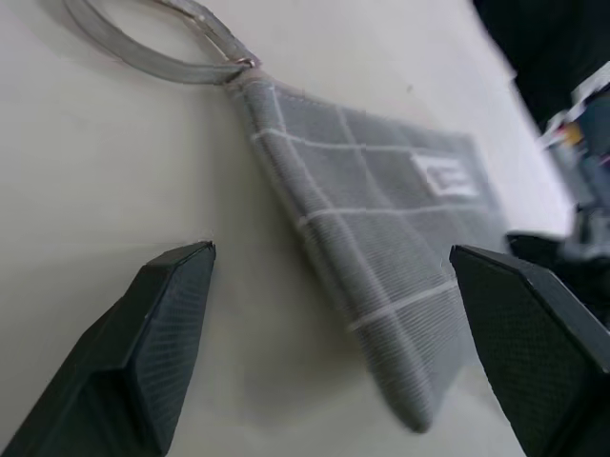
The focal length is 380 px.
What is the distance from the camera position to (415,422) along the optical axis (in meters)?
0.089

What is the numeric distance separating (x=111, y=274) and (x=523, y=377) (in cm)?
8.7

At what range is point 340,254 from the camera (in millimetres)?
101

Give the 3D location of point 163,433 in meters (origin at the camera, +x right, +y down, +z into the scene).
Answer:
(-0.025, 0.037, 0.068)

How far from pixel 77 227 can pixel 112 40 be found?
0.056 meters

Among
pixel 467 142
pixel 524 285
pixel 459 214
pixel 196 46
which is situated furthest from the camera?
pixel 467 142

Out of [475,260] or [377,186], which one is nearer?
[475,260]

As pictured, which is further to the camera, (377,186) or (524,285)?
(377,186)

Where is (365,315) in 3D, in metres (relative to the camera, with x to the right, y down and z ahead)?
(0.016, 0.022, 0.096)

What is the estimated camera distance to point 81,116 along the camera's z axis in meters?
0.091

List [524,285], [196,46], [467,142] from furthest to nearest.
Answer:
[467,142] → [196,46] → [524,285]

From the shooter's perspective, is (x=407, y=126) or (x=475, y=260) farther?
(x=407, y=126)

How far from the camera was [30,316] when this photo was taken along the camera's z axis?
0.071 metres

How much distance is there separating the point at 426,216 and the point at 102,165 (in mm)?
130

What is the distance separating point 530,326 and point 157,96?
108mm

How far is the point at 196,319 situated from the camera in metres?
0.086

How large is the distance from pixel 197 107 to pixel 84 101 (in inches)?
1.27

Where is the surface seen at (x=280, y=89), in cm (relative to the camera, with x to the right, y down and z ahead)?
(-0.7, -4.9, 13.0)

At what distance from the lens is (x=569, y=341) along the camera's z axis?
6.0 centimetres

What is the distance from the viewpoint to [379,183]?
0.150 m

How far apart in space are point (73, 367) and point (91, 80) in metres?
0.074

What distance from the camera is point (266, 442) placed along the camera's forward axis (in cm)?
9.0

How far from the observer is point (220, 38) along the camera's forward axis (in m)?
0.130
